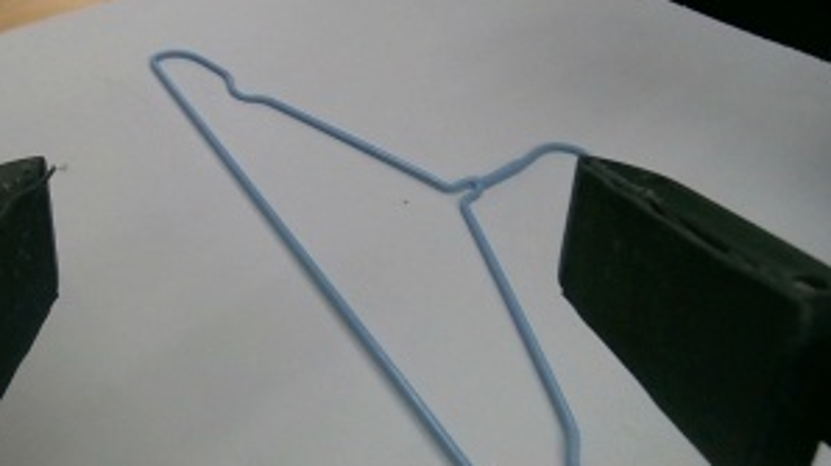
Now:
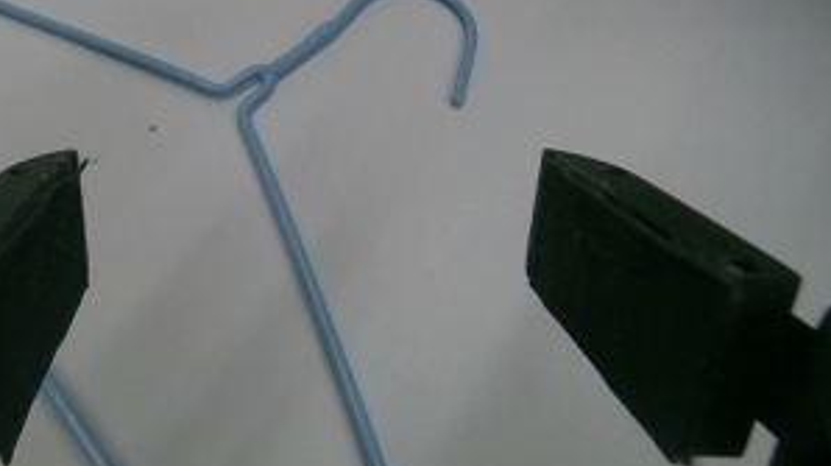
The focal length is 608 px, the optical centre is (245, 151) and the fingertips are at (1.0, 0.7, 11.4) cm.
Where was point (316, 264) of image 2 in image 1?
[517, 297]
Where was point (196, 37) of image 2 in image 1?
[431, 155]
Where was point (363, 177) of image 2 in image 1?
[545, 254]
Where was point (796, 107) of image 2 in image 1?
out of view
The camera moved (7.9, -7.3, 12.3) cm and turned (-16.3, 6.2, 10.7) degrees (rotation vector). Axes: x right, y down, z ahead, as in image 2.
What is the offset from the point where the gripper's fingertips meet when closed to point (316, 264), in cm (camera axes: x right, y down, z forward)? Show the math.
In image 1: (517, 297)
Lens distortion: small
Corrected for the turn = (517, 297) rotated by (16.3, -6.2, -10.7) degrees = (443, 76)
Shift in y = 76 - 264 = -188 px
Pixels from centre = 76 - 151 = -75 px
Depth = (focal length · move down - pixels from centre · move ahead) / shift = (608 · (-7.3) - (-75) · 12.3) / (-188) = (-4438.4 - (-922.5)) / (-188) = -3515.9 / (-188) = 18.7 cm
Right of the camera = (x - centre x) · depth / focal length = (316 - 245) · 18.7 / 608 = 2.2 cm
Down from the camera = (y - centre y) · depth / focal length = (264 - 151) · 18.7 / 608 = 3.5 cm
From the fingertips = (right, down, depth) - fingertips = (2.2, 3.5, 18.7) - (1.0, 0.7, 11.4) = (1.2, 2.8, 7.3) cm
Is that point where the fingertips would close? no
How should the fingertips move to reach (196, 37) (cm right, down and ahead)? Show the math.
In image 1: (431, 155)
Lens distortion: small
Corrected for the turn = (431, 155) rotated by (16.3, -6.2, -10.7) degrees = (349, -49)
Shift in x = 349 - 196 = 153 px
Pixels from centre = 349 - 245 = 104 px
Depth = (focal length · move right - pixels from centre · move ahead) / shift = (608 · 7.9 - 104 · 12.3) / 153 = (4803.2 - 1279.2) / 153 = 3524 / 153 = 23.0 cm
Right of the camera = (x - centre x) · depth / focal length = (196 - 245) · 23.0 / 608 = -1.9 cm
Down from the camera = (y - centre y) · depth / focal length = (37 - 151) · 23.0 / 608 = -4.3 cm
From the fingertips = (right, down, depth) - fingertips = (-1.9, -4.3, 23.0) - (1.0, 0.7, 11.4) = (-2.9, -5.0, 11.6) cm
Is that point where the fingertips would close? no
